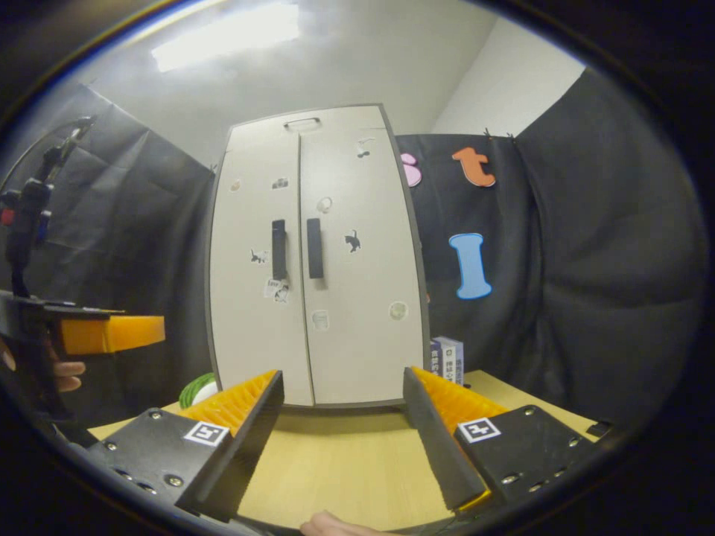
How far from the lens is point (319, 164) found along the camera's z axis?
1.556 ft

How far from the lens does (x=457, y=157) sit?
0.891 m

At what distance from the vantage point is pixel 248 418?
0.070 metres

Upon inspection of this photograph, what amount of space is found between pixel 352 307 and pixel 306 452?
0.394 metres

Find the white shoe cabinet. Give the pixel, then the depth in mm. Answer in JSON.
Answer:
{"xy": [354, 327], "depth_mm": 405}

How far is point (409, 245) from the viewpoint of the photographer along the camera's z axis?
1.418 ft

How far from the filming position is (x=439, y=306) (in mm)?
865

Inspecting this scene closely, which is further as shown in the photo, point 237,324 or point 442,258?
point 442,258

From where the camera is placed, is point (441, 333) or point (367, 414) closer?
point (367, 414)

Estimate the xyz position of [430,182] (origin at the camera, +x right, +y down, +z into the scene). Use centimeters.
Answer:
(34.1, -44.9, 92.1)

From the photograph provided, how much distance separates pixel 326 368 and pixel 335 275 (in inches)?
7.97

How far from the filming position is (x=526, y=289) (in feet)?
2.561

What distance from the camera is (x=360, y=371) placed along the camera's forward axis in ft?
1.266

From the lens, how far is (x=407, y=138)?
38.02 inches

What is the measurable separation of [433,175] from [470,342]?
0.860m

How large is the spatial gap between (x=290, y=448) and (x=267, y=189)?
68.5 centimetres

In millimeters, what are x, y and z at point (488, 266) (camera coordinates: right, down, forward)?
(566, -18, 841)

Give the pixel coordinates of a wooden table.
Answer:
(340, 469)
